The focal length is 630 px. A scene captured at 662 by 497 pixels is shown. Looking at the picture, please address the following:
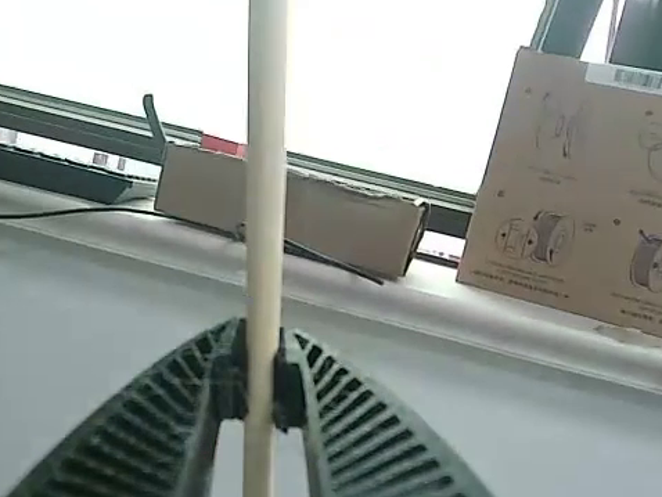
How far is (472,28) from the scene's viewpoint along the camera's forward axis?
62.6 centimetres

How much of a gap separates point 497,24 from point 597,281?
0.959 feet

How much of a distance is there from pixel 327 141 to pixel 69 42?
0.314m

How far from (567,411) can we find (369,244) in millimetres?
176

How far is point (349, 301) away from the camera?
0.412 metres

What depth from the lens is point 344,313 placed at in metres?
0.441

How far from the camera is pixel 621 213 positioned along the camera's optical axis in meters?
0.451

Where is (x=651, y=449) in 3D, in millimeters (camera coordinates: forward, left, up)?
(442, -209, -131)

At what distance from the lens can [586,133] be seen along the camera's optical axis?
44.7 cm

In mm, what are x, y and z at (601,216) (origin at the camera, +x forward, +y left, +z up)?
(453, -186, 23)

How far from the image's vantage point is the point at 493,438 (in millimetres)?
449

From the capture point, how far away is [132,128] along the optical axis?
67.1cm

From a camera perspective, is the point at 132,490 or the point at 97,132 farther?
the point at 97,132

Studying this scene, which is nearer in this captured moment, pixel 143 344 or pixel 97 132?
pixel 143 344

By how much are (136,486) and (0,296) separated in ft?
1.390

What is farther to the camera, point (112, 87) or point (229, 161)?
point (112, 87)

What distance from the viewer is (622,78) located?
0.438m

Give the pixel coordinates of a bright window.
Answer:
[424, 8]
